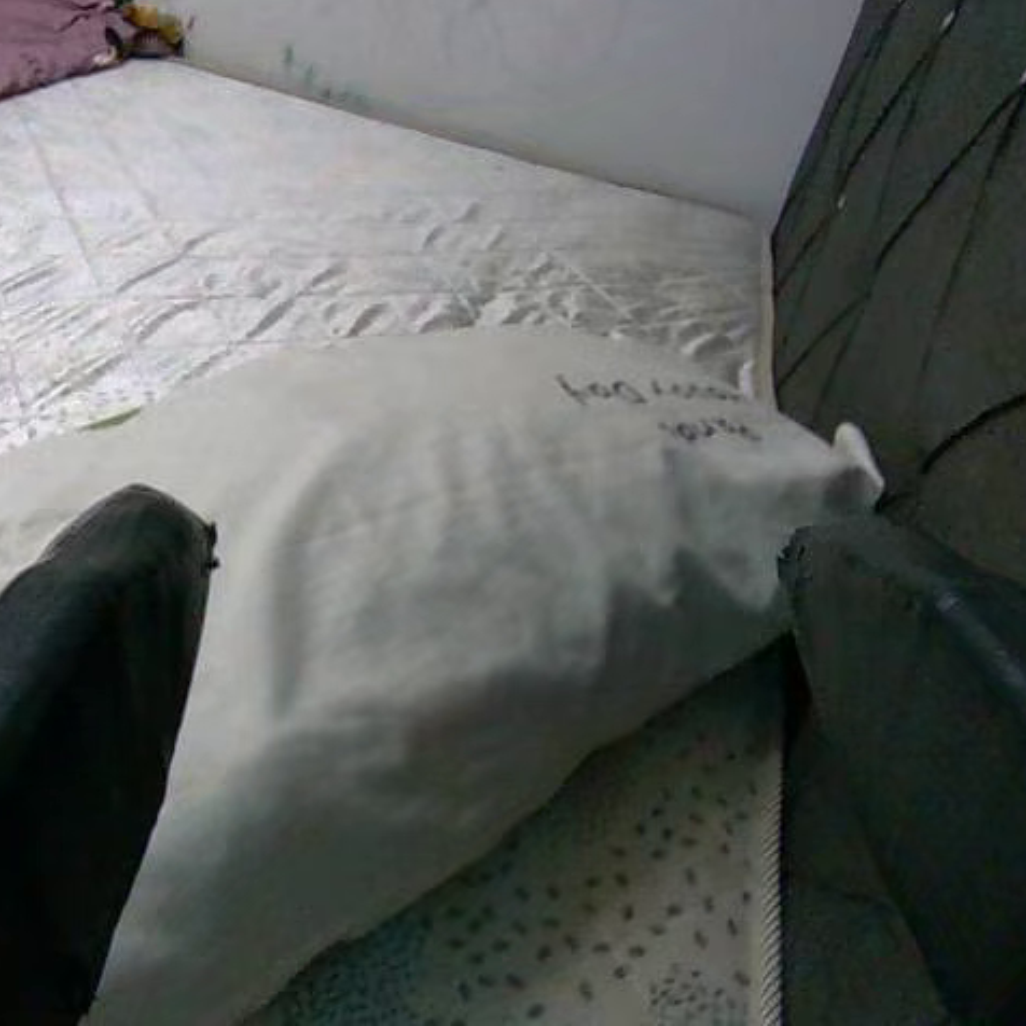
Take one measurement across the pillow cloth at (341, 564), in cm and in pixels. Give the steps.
Real span ≈ 27.7 cm
Opposite edges: (216, 380), (515, 820)
Span in pixels = √((515 - 216)² + (820 - 380)²) = 532 px
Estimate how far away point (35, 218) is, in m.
0.970
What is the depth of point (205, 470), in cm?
41.0
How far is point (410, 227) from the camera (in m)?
1.132
